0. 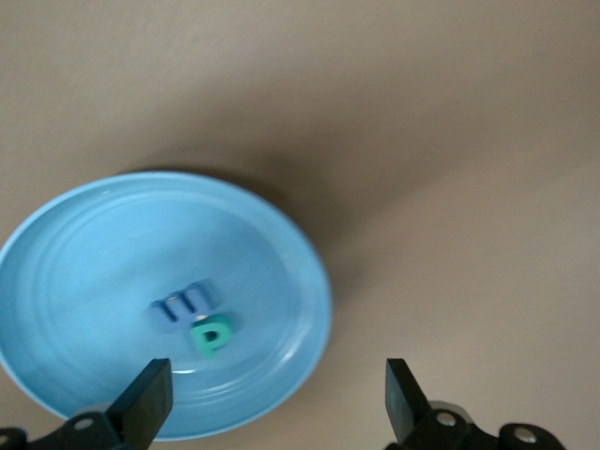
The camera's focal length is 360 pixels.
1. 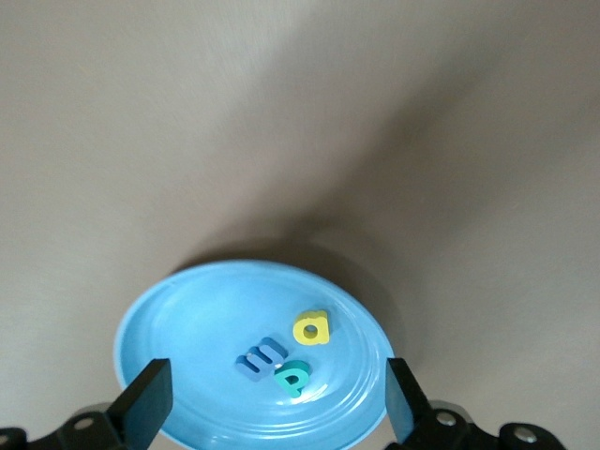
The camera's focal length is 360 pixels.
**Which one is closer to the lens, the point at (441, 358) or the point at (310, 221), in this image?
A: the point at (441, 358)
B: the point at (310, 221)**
B

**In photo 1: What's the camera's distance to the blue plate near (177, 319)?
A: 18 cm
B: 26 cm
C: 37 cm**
B

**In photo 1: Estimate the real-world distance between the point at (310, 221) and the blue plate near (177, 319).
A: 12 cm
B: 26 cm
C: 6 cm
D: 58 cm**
A

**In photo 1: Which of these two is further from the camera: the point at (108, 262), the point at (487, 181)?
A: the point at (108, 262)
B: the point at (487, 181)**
A

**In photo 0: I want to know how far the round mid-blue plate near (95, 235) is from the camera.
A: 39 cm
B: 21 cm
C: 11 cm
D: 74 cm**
B

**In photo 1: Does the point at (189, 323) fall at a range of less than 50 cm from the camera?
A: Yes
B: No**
A

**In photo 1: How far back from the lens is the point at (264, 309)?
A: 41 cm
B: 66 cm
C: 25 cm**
C

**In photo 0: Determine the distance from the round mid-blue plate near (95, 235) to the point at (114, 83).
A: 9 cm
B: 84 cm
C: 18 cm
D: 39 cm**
A

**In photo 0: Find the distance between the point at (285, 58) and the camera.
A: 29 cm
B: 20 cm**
B

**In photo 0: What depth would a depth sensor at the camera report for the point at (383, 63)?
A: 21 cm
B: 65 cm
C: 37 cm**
A

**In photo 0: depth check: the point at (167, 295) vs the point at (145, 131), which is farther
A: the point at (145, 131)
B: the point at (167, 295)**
B

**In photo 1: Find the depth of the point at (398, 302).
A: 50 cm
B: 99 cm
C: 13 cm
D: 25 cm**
D

